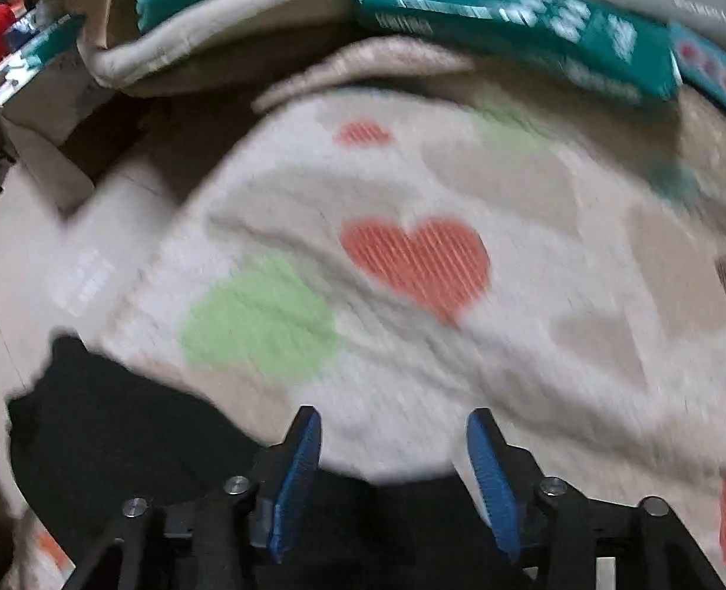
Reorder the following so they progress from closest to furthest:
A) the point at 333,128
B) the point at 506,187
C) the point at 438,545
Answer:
the point at 438,545
the point at 506,187
the point at 333,128

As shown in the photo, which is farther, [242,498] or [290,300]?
[290,300]

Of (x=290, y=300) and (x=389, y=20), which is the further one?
(x=389, y=20)

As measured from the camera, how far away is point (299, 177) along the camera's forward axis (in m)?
0.252

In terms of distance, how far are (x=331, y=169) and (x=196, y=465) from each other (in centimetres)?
21.1

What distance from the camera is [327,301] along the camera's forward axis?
20.2 cm

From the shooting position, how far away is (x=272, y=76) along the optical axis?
34.8cm

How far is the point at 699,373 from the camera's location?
0.512 ft

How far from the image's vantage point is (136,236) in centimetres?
72.0

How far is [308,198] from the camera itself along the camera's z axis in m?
0.239

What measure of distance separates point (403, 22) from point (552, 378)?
12.97 inches

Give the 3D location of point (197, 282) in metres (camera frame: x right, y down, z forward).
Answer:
(-0.109, -0.009, 0.222)

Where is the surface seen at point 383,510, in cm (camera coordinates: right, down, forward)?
(0.8, 10.6, 15.7)

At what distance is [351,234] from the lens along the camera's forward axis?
221 mm

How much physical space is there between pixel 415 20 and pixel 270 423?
349 mm

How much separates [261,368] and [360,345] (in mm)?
56

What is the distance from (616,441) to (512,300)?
99mm

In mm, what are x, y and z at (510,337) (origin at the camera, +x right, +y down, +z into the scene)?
(74, 21, 172)

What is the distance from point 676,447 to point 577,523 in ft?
0.466

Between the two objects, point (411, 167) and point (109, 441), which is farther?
point (411, 167)

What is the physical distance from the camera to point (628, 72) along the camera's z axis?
0.615ft

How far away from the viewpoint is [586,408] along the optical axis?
14.6 cm

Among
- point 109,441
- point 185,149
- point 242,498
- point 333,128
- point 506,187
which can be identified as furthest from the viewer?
point 185,149
